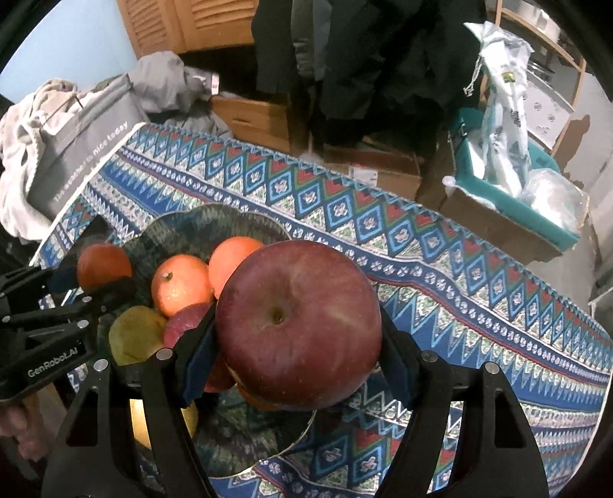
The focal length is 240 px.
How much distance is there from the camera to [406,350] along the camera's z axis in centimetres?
7.6

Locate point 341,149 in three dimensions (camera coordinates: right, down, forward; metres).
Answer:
(0.130, -0.281, 0.629)

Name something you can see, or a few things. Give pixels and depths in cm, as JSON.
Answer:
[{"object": "big red apple", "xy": [297, 323], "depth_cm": 8.0}]

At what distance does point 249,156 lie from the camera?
28.3cm

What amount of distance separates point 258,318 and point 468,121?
0.557 metres

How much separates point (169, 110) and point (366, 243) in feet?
2.323

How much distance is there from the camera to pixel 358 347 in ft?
0.256

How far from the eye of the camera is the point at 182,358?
0.073m

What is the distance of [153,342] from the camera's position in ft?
0.485

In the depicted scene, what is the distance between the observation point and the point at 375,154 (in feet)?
1.990

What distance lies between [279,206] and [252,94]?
653 mm

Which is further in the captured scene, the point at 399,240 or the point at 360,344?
the point at 399,240

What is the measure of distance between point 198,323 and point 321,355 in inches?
3.77

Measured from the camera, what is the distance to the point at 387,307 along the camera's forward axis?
0.184m

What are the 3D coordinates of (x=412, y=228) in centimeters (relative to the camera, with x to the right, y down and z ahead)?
(11.8, -1.9, 22.0)

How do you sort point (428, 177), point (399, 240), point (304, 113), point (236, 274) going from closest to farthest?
point (236, 274)
point (399, 240)
point (428, 177)
point (304, 113)

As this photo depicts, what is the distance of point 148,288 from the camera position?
0.228m

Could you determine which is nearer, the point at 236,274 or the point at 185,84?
the point at 236,274
